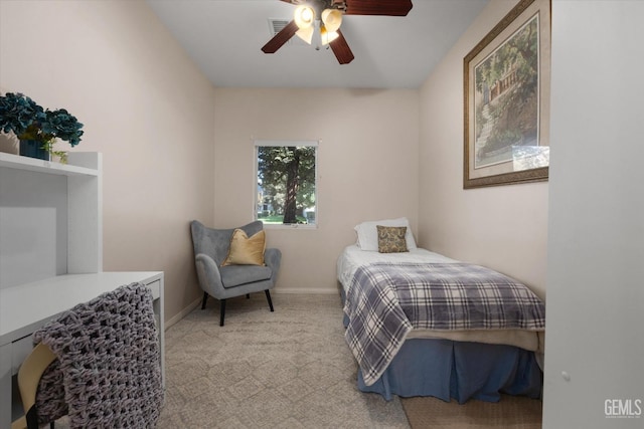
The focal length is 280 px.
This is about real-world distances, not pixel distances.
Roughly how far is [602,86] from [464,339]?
4.49 feet

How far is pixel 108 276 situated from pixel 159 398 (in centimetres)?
74

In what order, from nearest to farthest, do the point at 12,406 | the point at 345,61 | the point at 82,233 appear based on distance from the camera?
the point at 12,406, the point at 82,233, the point at 345,61

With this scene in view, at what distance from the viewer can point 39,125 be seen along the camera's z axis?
115cm

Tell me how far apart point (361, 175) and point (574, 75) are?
3031 millimetres

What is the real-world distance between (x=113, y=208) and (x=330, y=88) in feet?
9.53

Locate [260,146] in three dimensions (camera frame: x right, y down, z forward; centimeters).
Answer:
(-83, -92, 379)

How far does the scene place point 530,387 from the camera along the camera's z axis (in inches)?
63.9

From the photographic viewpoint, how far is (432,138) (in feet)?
11.0

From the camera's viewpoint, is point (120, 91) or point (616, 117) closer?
point (616, 117)

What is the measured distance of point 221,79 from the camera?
3.52 metres

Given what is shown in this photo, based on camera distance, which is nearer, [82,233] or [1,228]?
[1,228]

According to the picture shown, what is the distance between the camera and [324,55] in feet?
9.70

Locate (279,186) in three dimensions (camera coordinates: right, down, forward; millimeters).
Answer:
(-588, -388, 3871)

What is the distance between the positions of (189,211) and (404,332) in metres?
2.50

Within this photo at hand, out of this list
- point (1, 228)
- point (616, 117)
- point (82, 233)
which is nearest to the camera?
point (616, 117)

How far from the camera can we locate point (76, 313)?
0.71 metres

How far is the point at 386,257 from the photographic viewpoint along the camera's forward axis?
281 cm

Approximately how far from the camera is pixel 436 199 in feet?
10.6

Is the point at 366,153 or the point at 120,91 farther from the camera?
the point at 366,153

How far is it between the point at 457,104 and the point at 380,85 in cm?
122

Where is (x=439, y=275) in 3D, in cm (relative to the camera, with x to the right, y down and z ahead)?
(76, 40, 181)

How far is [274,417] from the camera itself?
4.93 ft
